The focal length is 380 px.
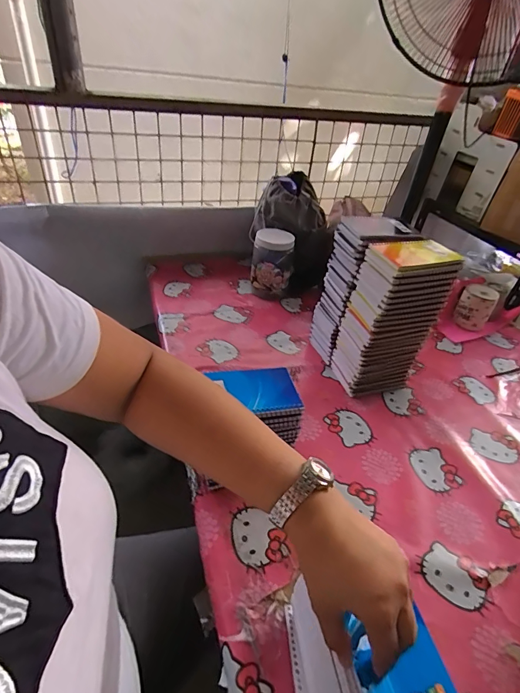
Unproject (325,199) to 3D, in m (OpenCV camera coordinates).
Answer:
(0.206, -0.463, 1.203)

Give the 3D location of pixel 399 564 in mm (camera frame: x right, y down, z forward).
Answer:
(106, 165, 288)

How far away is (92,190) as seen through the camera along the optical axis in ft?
3.138

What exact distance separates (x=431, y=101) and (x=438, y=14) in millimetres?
1890

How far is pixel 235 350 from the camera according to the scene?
81.0cm

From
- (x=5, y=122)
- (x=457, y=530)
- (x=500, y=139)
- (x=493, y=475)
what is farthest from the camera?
(x=500, y=139)

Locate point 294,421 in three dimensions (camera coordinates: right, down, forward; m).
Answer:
(0.047, 0.101, 0.513)

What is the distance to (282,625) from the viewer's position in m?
0.438

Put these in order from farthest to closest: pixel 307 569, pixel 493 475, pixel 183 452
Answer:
pixel 493 475
pixel 183 452
pixel 307 569

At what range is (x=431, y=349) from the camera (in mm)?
898

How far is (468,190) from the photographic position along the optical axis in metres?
1.159

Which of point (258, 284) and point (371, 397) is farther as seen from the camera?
point (258, 284)

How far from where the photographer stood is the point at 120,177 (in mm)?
954

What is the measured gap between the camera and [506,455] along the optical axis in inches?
26.31

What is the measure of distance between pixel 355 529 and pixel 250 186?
1003 mm

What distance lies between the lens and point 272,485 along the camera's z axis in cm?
31.5

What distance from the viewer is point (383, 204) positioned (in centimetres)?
132.1

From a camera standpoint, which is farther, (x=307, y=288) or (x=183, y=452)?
(x=307, y=288)

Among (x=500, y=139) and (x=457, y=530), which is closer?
(x=457, y=530)

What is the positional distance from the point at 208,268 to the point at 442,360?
663 mm

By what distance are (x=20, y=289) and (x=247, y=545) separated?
0.414 m

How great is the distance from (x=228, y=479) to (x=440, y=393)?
1.948 ft

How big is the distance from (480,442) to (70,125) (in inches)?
42.63
